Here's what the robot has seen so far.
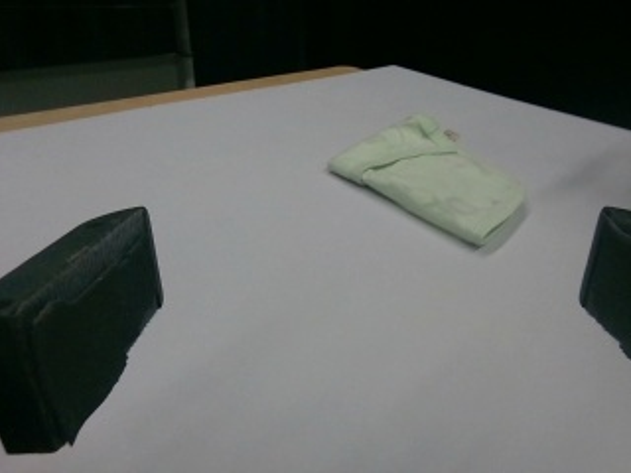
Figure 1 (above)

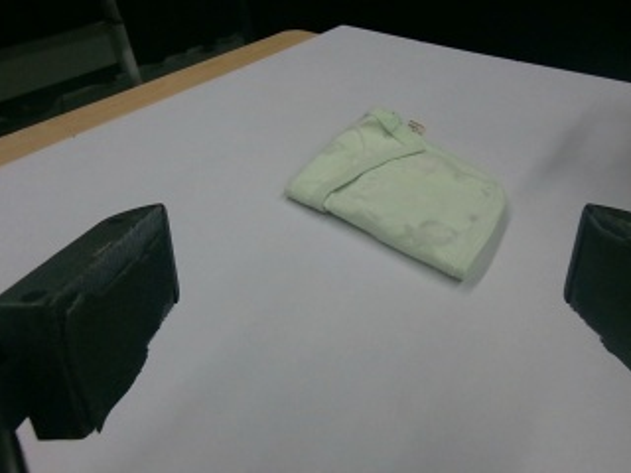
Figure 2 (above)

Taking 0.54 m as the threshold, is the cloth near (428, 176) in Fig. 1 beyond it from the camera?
No

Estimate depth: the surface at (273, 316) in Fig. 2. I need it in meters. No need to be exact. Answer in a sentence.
It's 0.23 m away.

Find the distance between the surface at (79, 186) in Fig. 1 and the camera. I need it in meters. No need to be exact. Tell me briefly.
Roughly 0.30 m from the viewpoint.

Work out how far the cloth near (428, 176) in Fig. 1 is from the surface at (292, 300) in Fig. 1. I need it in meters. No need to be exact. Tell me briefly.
About 0.16 m.

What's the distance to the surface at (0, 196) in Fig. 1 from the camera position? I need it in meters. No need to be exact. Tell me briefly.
Depth: 0.28 m.

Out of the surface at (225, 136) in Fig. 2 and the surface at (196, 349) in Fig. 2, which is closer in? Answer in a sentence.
The surface at (196, 349) in Fig. 2 is closest.

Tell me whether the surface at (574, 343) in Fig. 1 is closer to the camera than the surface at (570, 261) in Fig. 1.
Yes

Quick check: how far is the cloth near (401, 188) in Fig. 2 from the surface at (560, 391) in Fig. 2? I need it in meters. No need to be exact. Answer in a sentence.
They're about 0.15 m apart.

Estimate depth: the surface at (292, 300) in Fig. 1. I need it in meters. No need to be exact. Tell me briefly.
Approximately 0.22 m.

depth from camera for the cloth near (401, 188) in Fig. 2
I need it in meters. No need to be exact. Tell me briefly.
0.29 m.

